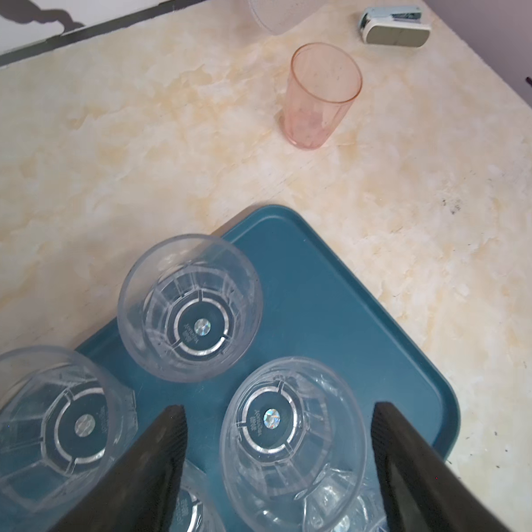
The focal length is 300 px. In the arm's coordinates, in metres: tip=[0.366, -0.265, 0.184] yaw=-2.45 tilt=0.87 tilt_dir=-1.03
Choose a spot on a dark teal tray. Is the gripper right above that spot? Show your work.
Dark teal tray: pixel (326, 322)
Spot straight below the gripper: (238, 400)
Error right in the image ≈ 0.081 m
Error up in the image ≈ 0.062 m
Image right, in the arm's axes = (cos(yaw), sin(yaw)) = (cos(-2.45), sin(-2.45)) = (-0.770, -0.638)
Image up, in the arm's axes = (-sin(yaw), cos(yaw)) = (0.638, -0.770)
Move = error right · image right + error up · image up = 0.081 · (-0.770, -0.638) + 0.062 · (0.638, -0.770) = (-0.023, -0.099) m
Goal = tip + move = (0.366, -0.265) + (-0.023, -0.099) = (0.343, -0.364) m
Distance to move = √((-0.023)² + (-0.099)²) = 0.102 m
Lined up (within 0.02 m)? 0.102 ≥ 0.02, so no
